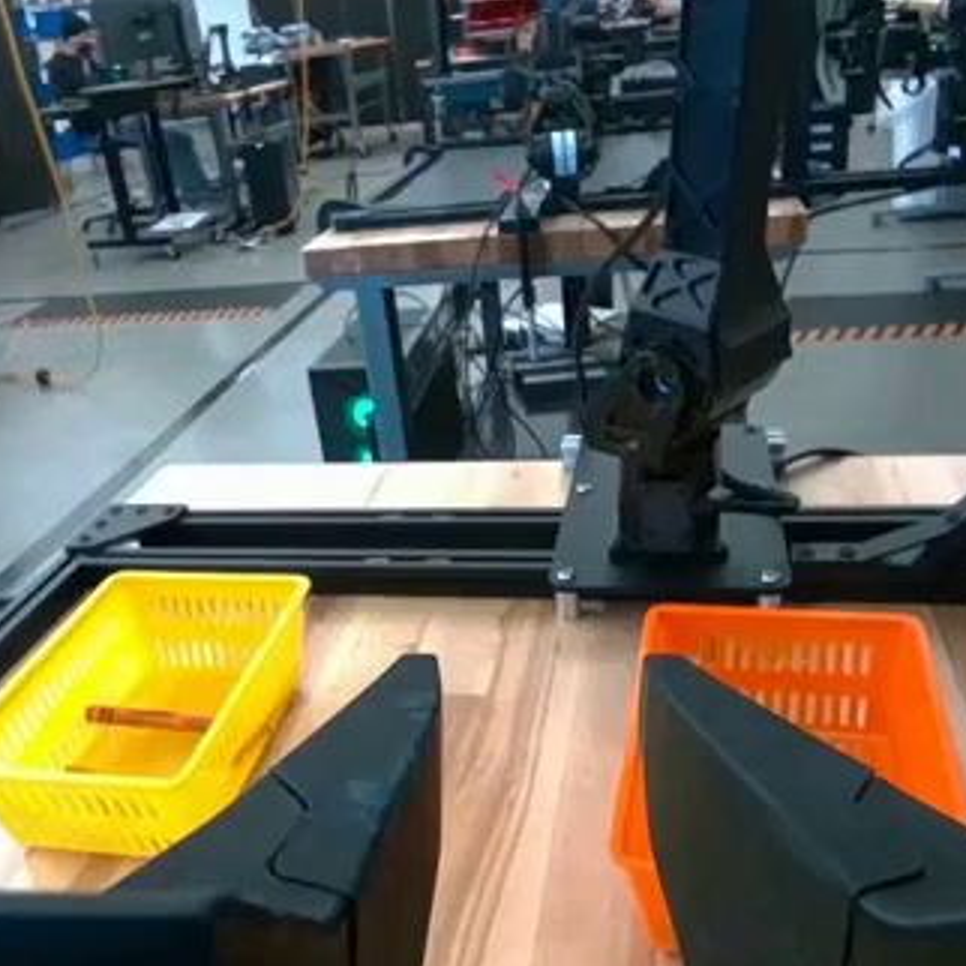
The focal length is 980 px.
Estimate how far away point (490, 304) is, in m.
2.655
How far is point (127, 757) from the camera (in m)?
0.461
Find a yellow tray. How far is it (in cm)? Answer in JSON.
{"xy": [145, 694], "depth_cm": 50.6}
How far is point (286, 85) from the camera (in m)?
5.759
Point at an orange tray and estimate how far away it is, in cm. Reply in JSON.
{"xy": [814, 694], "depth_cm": 42.3}
